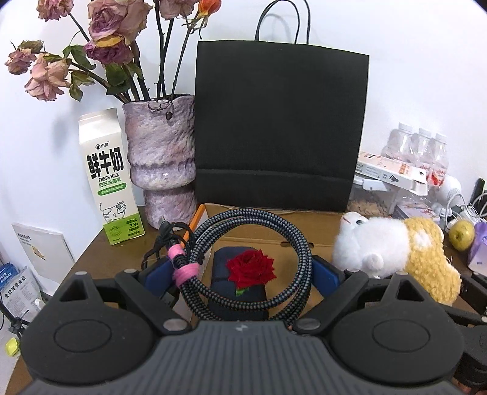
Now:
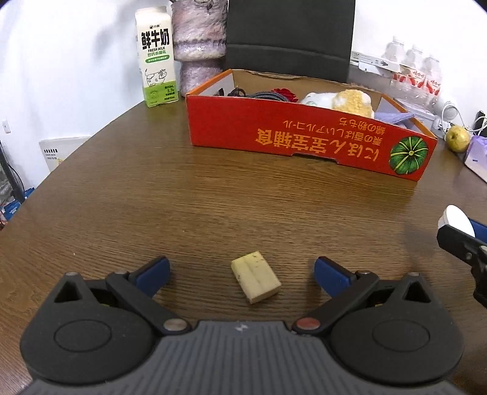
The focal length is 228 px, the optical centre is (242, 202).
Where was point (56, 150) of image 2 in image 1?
[29, 238]
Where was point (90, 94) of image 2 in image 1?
[54, 191]
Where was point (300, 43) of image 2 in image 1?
[292, 164]
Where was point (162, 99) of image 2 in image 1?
[126, 236]
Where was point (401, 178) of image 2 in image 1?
hidden
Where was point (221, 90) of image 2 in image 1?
hidden
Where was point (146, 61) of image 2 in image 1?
[99, 193]
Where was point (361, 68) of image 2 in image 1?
[365, 188]
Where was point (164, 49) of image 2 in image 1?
[119, 175]
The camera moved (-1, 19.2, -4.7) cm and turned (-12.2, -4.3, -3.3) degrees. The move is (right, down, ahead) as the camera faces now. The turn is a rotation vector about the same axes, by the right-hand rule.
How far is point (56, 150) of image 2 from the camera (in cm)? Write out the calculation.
Match in image 1: (29, 238)
Lens distortion: too large to triangulate
Depth: about 75.6 cm
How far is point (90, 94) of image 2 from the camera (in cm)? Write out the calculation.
Match in image 1: (54, 191)
Lens distortion: too large to triangulate
Depth: about 58.5 cm
